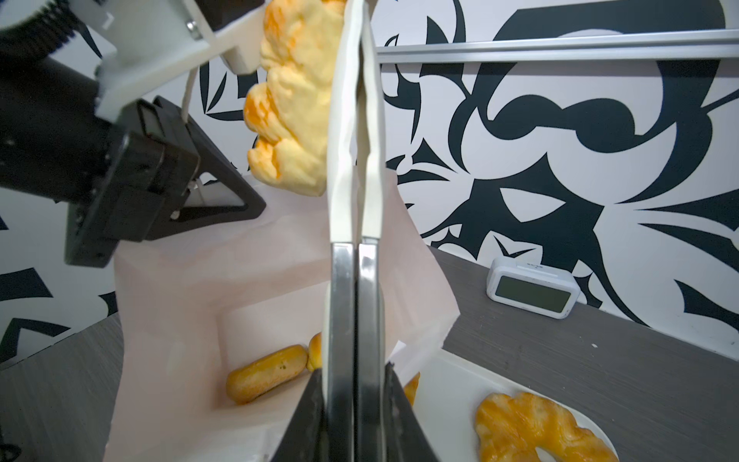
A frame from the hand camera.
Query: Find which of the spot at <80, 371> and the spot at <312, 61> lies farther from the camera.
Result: The spot at <80, 371>.
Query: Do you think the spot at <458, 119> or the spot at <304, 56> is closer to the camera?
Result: The spot at <304, 56>.
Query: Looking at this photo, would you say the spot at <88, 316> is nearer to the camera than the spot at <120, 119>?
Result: No.
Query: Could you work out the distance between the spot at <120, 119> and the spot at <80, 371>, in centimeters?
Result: 45.8 centimeters.
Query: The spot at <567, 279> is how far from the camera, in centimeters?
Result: 45.2 centimeters.
